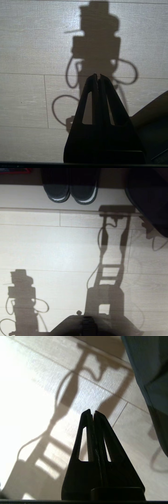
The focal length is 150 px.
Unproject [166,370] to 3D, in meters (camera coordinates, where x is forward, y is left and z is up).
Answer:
(0.228, -0.124, 0.075)

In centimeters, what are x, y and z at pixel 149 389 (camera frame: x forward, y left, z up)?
(23.8, -10.2, 4.8)

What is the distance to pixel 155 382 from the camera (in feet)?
0.765

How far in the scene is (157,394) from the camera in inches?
9.22

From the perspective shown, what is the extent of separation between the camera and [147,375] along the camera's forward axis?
0.781 ft

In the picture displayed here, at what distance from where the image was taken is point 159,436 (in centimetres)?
25.4

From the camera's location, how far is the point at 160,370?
0.231m

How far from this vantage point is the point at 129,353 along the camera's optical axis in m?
0.251

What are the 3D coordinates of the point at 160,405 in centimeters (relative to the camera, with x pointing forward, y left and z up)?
(23.5, -11.9, 2.2)

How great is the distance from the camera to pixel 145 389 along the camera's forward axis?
24.2 cm

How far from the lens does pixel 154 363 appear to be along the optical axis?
9.26 inches

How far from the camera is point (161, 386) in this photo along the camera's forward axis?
23.1 cm
